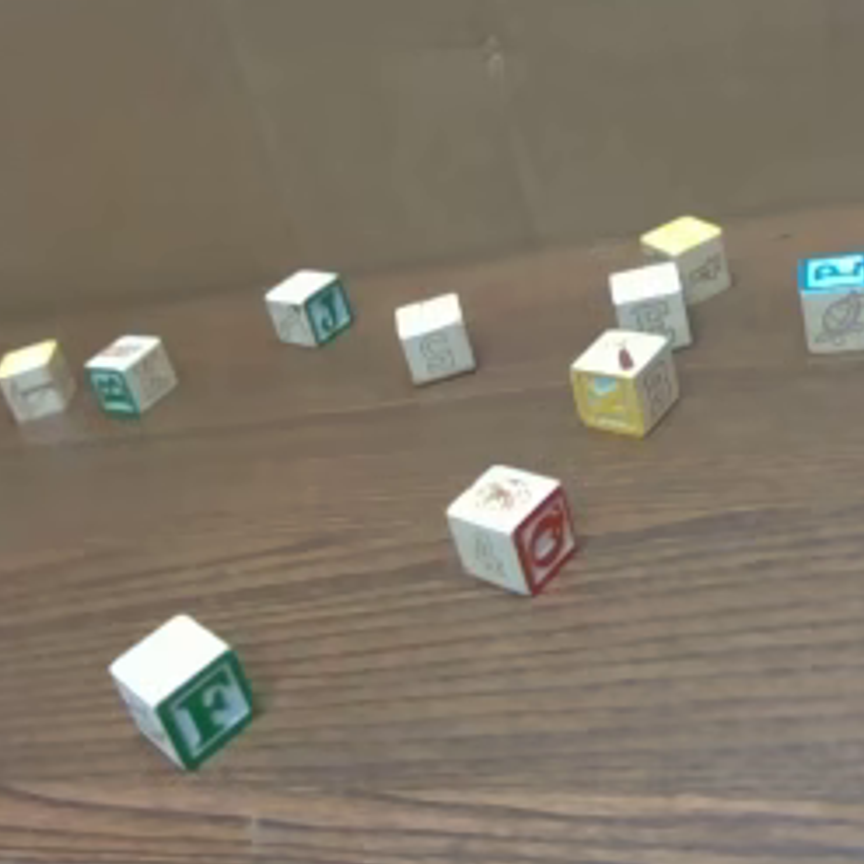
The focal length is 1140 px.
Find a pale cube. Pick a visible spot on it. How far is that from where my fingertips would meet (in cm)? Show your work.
Where the fingertips would meet: at (463, 713), depth: about 9.5 cm
Pale cube: at (183, 687), depth: about 34.8 cm
Ahead = object depth - fingertip depth = 34.8 - 9.5 = 25.3 cm
Right of the fingertips: about -8.6 cm
Down from the fingertips: about 8.5 cm
Distance = sqrt(ahead^2 + right^2 + down^2) = sqrt(25.3^2 + (-8.6)^2 + 8.5^2) = 28.0 cm
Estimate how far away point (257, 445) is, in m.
0.531
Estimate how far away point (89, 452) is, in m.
0.568
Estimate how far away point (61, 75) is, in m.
0.679
